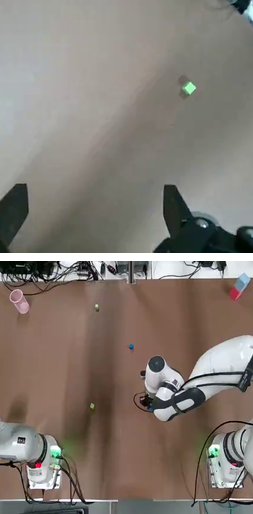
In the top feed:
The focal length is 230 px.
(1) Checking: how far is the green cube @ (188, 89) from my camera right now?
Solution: 53.2 centimetres
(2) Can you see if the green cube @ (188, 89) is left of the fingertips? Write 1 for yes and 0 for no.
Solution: 0
